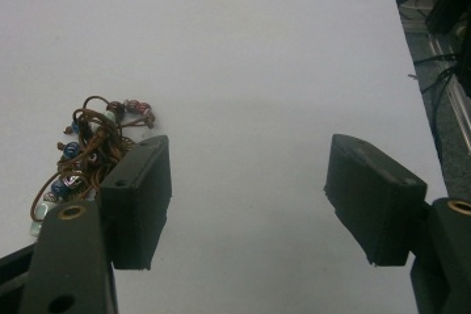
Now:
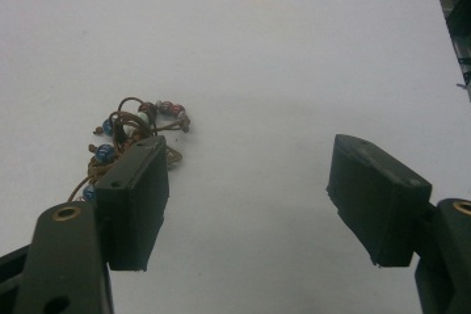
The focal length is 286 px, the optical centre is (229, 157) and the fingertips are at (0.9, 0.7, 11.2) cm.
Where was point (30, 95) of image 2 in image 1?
[4, 98]
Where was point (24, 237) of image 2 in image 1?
out of view
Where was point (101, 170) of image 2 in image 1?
[68, 166]
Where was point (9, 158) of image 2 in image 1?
out of view
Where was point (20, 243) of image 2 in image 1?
out of view
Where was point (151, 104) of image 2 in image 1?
[118, 103]
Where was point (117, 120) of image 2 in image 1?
[81, 117]
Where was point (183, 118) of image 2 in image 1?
[147, 115]
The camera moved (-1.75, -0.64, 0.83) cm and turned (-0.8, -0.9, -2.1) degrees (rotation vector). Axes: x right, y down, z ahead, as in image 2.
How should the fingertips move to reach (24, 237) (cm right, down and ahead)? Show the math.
In image 1: out of view, so can't triangulate
Estimated depth ≈ 12.9 cm
Right of the camera = (x - centre x) · depth / focal length = (24 - 229) · 12.9 / 286 = -9.2 cm
Down from the camera = (y - centre y) · depth / focal length = (237 - 157) · 12.9 / 286 = 3.6 cm
From the fingertips = (right, down, depth) - fingertips = (-9.2, 3.6, 12.9) - (0.9, 0.7, 11.2) = (-10.1, 2.9, 1.7) cm
Between the fingers? no
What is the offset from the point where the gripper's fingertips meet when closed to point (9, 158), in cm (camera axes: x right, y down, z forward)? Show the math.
In image 1: out of view, so can't triangulate
Estimated depth ≈ 15.1 cm
Right of the camera = (x - centre x) · depth / focal length = (9 - 229) · 15.1 / 286 = -11.6 cm
Down from the camera = (y - centre y) · depth / focal length = (158 - 157) · 15.1 / 286 = 0.1 cm
From the fingertips = (right, down, depth) - fingertips = (-11.6, 0.1, 15.1) - (0.9, 0.7, 11.2) = (-12.5, -0.6, 3.9) cm
Between the fingers? no
